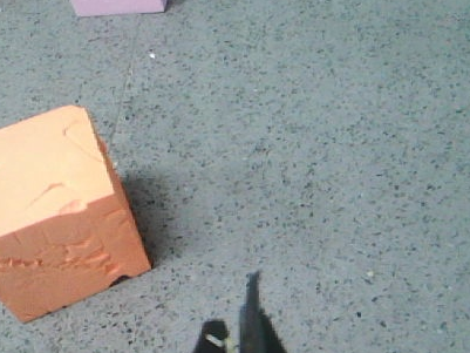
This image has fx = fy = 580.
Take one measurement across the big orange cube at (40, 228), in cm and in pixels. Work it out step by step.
Physical size ≈ 8.3 cm
Opposite edges: (4, 128), (68, 304)
Size in the image = √((68 - 4)² + (304 - 128)²) = 187 px
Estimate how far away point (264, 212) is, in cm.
28.1
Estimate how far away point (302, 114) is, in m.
0.32
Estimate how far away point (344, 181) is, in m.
0.29
